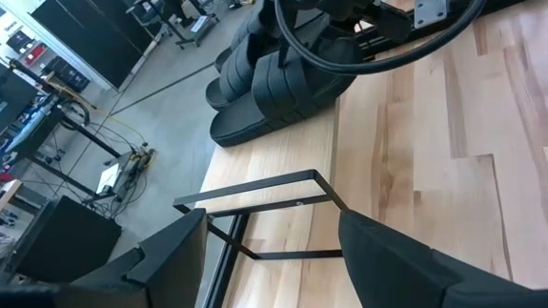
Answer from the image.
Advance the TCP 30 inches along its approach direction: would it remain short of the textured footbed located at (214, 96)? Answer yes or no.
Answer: No.
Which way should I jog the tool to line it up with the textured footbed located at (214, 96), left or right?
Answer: My answer: left.
